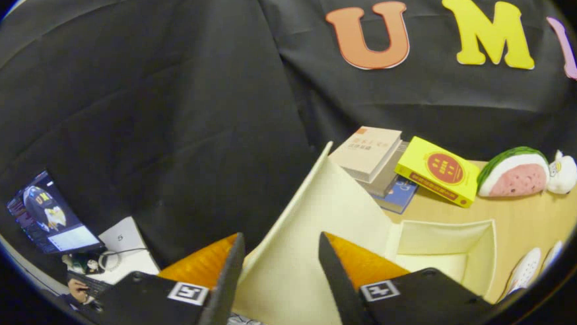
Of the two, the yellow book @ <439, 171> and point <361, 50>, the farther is point <361, 50>.
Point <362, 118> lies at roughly 87.9 cm from the camera.
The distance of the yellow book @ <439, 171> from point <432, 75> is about 42.4 cm.
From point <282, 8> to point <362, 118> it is 69.4 cm.
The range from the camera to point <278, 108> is 92.7 cm.
